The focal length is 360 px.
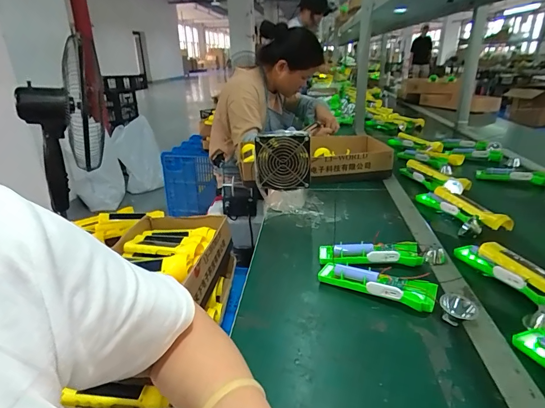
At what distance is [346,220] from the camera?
0.753 metres

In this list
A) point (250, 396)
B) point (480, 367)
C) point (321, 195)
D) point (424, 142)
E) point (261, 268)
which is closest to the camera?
point (250, 396)

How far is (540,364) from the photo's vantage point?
1.327 feet

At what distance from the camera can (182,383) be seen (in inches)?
12.28

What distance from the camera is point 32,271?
0.200 meters

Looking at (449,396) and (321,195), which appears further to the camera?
(321,195)

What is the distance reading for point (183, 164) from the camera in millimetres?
2010

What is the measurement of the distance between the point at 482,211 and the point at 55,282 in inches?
28.40

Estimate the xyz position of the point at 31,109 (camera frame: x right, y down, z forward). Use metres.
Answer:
(-0.736, -0.287, 1.087)

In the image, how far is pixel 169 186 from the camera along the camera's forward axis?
82.70 inches

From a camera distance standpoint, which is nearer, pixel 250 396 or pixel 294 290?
pixel 250 396

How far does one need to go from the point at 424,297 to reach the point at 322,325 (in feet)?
0.474

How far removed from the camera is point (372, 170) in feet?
3.162

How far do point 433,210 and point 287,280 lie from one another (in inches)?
17.36

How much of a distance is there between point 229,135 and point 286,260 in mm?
832

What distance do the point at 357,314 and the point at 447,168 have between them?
71.5 cm

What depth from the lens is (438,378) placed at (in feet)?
1.267

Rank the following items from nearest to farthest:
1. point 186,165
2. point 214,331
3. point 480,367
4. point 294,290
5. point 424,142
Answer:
point 214,331
point 480,367
point 294,290
point 424,142
point 186,165

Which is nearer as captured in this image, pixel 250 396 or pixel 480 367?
pixel 250 396

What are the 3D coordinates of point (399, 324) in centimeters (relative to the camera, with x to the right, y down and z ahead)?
(16.6, 15.6, 46.3)

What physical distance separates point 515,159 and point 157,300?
1.156 m

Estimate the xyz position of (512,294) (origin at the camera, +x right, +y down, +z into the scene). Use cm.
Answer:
(36.6, 13.8, 54.3)

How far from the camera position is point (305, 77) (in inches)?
52.77
